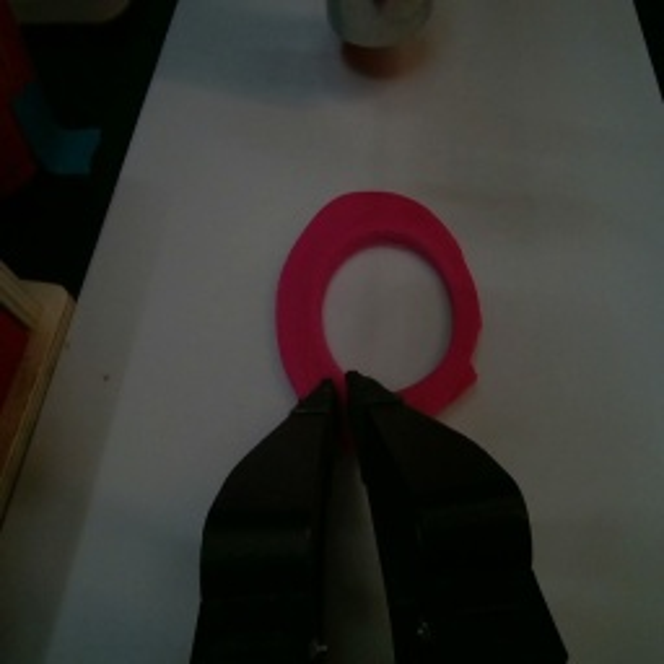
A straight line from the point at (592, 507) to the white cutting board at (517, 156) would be 5 inches long.
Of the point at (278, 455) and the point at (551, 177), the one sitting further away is the point at (551, 177).
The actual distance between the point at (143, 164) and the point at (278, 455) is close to 6 inches.
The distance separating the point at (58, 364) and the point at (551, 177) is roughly 9 inches.
